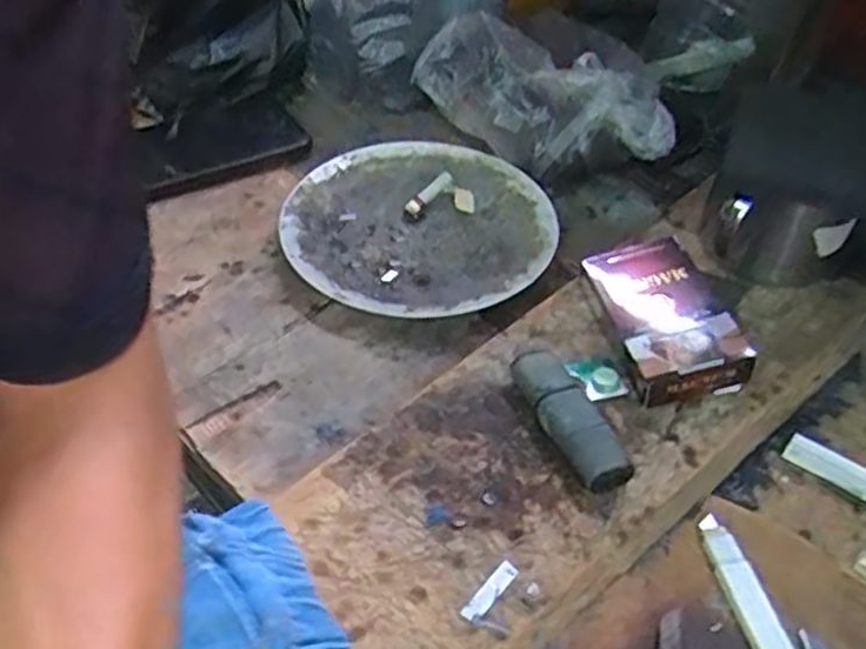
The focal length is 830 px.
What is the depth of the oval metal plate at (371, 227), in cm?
54.3
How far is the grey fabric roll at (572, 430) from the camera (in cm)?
41.9
